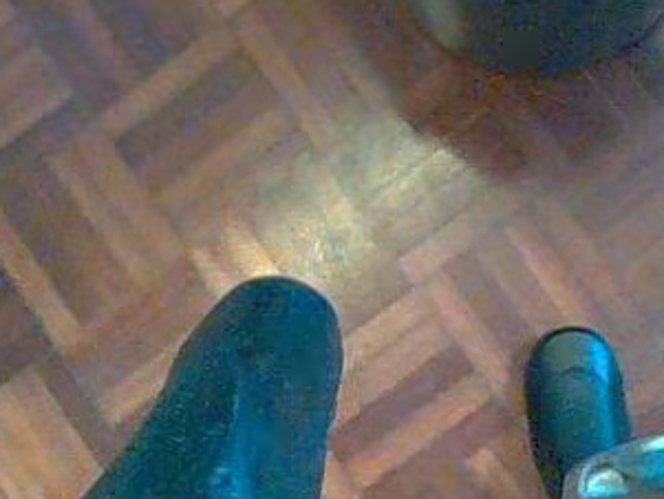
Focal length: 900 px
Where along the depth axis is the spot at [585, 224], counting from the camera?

24.8 inches

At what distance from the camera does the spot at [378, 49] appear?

26.5 inches

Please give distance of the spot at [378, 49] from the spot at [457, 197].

5.0 inches

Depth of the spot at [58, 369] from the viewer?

27.5 inches

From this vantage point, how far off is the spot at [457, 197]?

25.7 inches

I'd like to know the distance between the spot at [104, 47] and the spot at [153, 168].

4.0 inches

